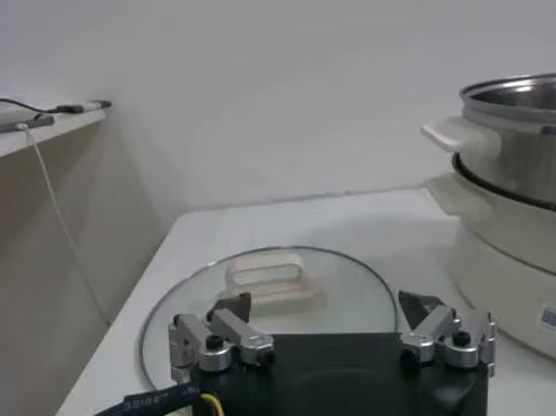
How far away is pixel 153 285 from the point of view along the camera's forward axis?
1.690ft

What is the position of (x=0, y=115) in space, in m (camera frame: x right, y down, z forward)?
(-0.369, -0.123, 0.525)

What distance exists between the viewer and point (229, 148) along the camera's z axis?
71.0cm

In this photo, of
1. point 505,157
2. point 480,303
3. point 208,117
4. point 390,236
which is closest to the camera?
point 505,157

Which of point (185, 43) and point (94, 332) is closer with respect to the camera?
point (185, 43)

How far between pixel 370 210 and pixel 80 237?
584 mm

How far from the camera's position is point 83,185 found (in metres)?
0.745

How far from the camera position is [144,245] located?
792mm

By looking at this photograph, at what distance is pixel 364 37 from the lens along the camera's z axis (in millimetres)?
627

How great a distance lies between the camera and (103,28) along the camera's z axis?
642 millimetres

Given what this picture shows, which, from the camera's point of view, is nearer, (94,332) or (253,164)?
(253,164)

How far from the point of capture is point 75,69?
66.8 cm

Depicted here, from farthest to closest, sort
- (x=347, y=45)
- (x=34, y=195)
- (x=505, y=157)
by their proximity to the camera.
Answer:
(x=34, y=195), (x=347, y=45), (x=505, y=157)

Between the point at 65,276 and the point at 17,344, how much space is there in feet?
0.765

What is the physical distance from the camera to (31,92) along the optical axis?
0.685 metres

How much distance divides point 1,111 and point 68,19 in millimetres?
194

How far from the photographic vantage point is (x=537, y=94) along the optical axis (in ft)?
1.395

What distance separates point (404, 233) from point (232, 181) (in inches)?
13.54

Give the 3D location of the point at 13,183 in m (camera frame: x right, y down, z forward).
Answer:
(-0.497, -0.046, 0.737)

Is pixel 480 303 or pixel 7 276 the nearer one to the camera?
pixel 480 303

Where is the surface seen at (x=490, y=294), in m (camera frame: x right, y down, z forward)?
(0.206, 0.084, 0.342)

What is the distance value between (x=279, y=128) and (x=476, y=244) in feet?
1.415

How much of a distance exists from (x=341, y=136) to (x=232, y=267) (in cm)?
38.7
